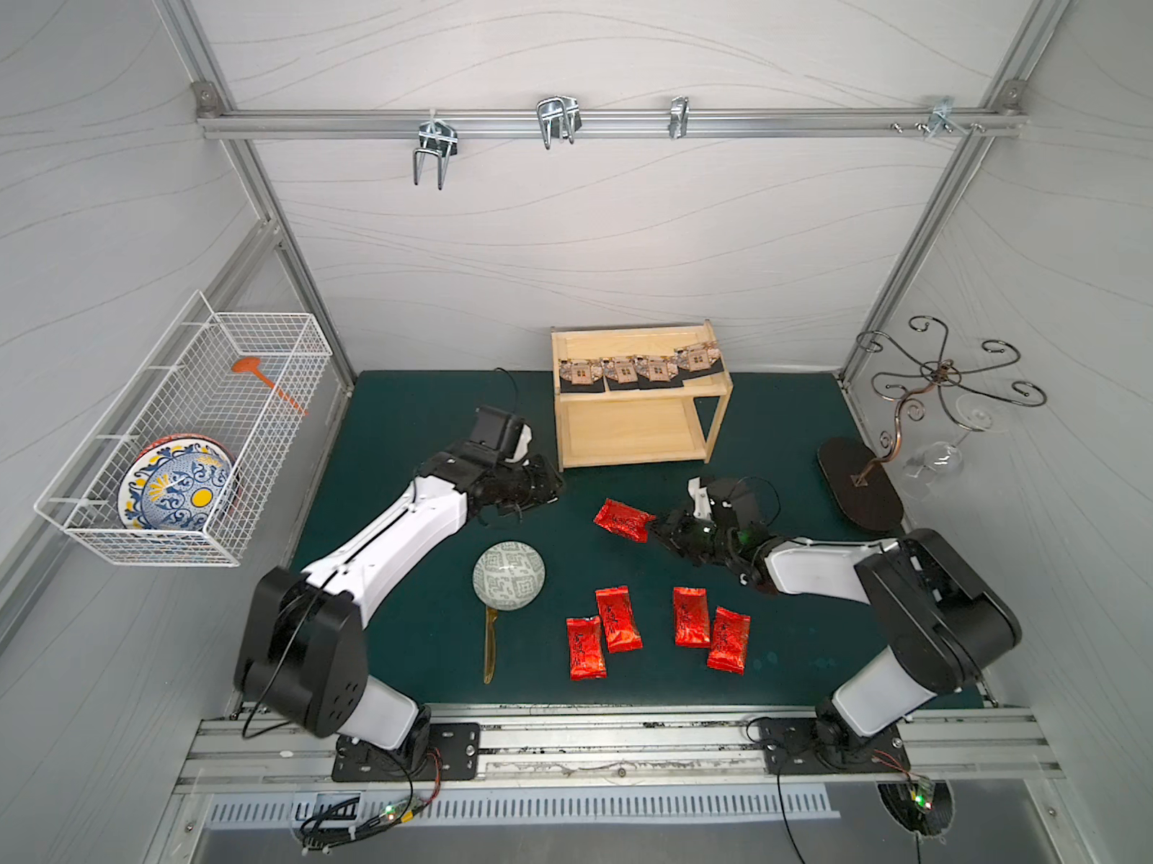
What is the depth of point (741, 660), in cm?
81.3
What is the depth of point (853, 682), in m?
0.627
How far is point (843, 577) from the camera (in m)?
0.562
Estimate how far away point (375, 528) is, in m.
0.519
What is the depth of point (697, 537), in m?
0.816
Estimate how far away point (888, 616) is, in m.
0.495
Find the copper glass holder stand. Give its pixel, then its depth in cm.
(862, 481), 102.5 cm
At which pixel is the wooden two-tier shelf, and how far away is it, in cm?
(674, 425), 112.4 cm
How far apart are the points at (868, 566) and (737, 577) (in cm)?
23.8
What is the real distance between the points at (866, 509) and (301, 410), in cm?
98.1
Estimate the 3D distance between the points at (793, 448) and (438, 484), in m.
0.758
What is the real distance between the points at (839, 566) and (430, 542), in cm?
43.8
